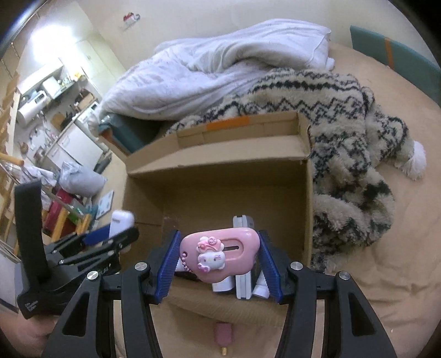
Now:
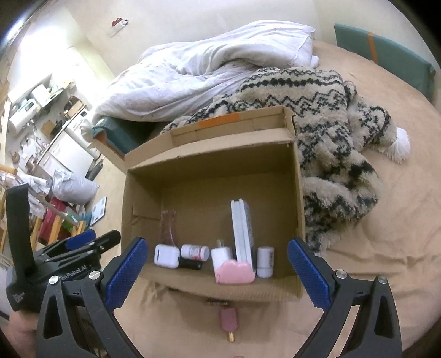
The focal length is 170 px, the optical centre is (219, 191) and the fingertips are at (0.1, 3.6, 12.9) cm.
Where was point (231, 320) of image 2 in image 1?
[225, 335]
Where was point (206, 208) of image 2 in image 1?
[208, 219]
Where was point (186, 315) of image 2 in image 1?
[181, 325]
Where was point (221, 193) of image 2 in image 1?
[227, 204]
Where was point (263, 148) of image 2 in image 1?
[274, 163]
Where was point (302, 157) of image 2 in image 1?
[315, 170]
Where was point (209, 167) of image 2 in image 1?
[214, 177]
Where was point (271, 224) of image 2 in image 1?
[276, 241]
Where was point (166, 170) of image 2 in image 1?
[169, 176]
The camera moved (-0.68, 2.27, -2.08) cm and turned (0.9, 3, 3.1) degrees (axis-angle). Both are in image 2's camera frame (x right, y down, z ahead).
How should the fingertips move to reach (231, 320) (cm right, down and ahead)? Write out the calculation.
In image 1: (225, 335)
Lens distortion: too large to triangulate
Depth by eye ~ 21.5 cm
Right of the camera ~ 1.9 cm
Down from the camera ~ 20.9 cm
From the fingertips = (right, down, depth) - fingertips = (1.9, 20.9, 21.5) - (0.1, 3.6, 12.9) = (1.8, 17.3, 8.6) cm
If I closed now, would that point be between the fingertips? no
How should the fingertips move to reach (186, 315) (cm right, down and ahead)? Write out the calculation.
In image 1: (181, 325)
Lens distortion: too large to triangulate
Depth by eye ~ 24.5 cm
Right of the camera ~ -6.0 cm
Down from the camera ~ 22.5 cm
From the fingertips = (right, down, depth) - fingertips = (-6.0, 22.5, 24.5) - (0.1, 3.6, 12.9) = (-6.1, 18.9, 11.6) cm
If I closed now, would that point be between the fingertips? no
